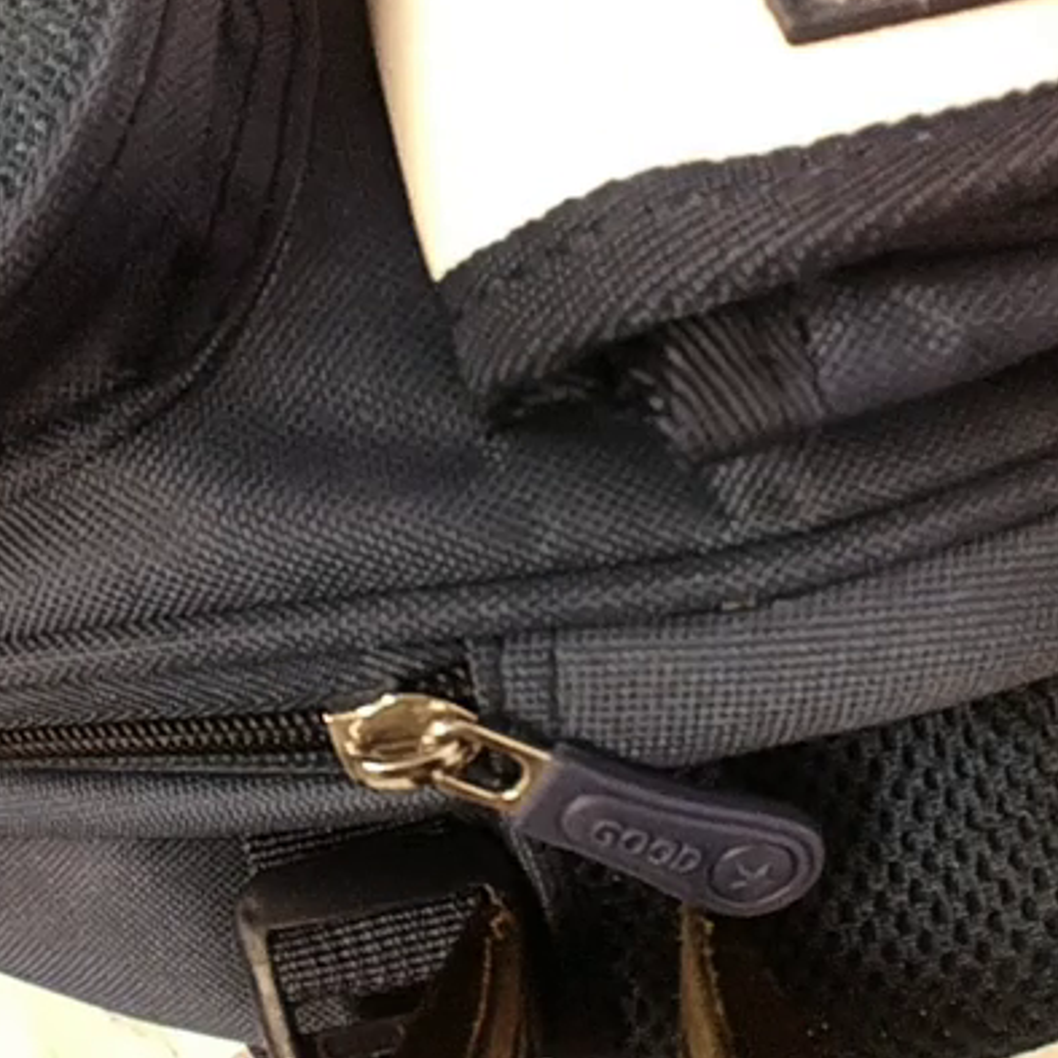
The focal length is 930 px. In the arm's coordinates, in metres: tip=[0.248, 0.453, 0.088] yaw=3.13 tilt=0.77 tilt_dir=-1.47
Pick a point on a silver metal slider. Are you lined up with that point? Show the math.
Silver metal slider: at (401, 742)
Where the gripper would land if lowered straight down: (595, 940)
Offset right in the image ≈ -0.013 m
Offset up in the image ≈ 0.022 m
Image right, in the arm's axes = (cos(yaw), sin(yaw)) = (cos(3.13), sin(3.13)) = (-1.000, 0.012)
Image up, in the arm's axes = (-sin(yaw), cos(yaw)) = (-0.012, -1.000)
Move = offset right * image right + offset up * image up = -0.013 * (-1.000, 0.012) + 0.022 * (-0.012, -1.000) = (0.013, -0.022) m
New position = tip + move = (0.248, 0.453) + (0.013, -0.022) = (0.261, 0.431) m
Length of the move = sqrt(0.013^2 + (-0.022)^2) = 0.026 m
Lined up (within 0.02 m)? 0.026 >= 0.02, so no
